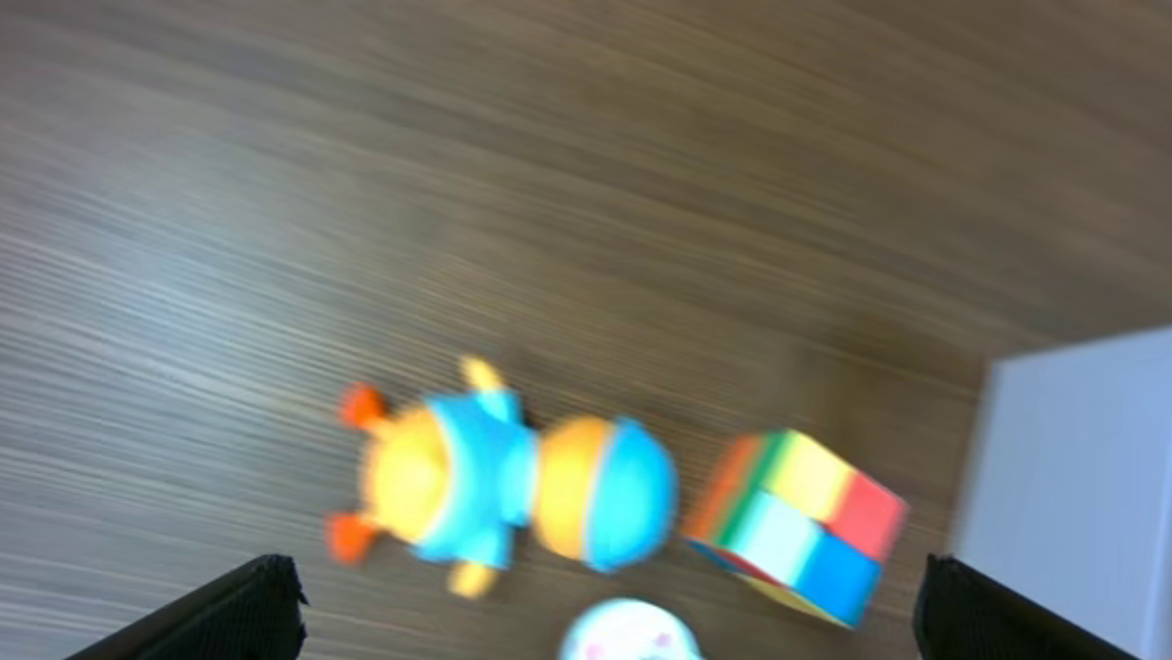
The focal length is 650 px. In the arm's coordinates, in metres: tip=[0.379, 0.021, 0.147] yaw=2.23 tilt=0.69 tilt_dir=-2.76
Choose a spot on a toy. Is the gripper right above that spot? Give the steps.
Toy: at (501, 484)
Going straight down, the gripper lands at: (519, 531)
Offset right in the image: about -0.008 m
Offset up in the image: about 0.016 m
Image right, in the arm's axes = (cos(yaw), sin(yaw)) = (cos(2.23), sin(2.23)) = (-0.612, 0.790)
Image up, in the arm's axes = (-sin(yaw), cos(yaw)) = (-0.790, -0.612)
Move = offset right * image right + offset up * image up = -0.008 * (-0.612, 0.790) + 0.016 * (-0.790, -0.612) = (-0.008, -0.016) m
New position = tip + move = (0.379, 0.021) + (-0.008, -0.016) = (0.371, 0.005) m
Length of the move = sqrt((-0.008)^2 + (-0.016)^2) = 0.018 m
Lined up (within 0.02 m)? 0.018 < 0.02, so yes
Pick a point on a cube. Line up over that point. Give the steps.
Cube: at (799, 525)
Going straight down, the gripper lands at: (519, 531)
Offset right in the image: about 0.094 m
Offset up in the image: about 0.003 m
Image right, in the arm's axes = (cos(yaw), sin(yaw)) = (cos(2.23), sin(2.23)) = (-0.612, 0.790)
Image up, in the arm's axes = (-sin(yaw), cos(yaw)) = (-0.790, -0.612)
Move = offset right * image right + offset up * image up = 0.094 * (-0.612, 0.790) + 0.003 * (-0.790, -0.612) = (-0.060, 0.072) m
New position = tip + move = (0.379, 0.021) + (-0.060, 0.072) = (0.319, 0.093) m
Length of the move = sqrt((-0.060)^2 + 0.072^2) = 0.094 m
Lined up before moving (within 0.02 m)? 0.094 >= 0.02, so no
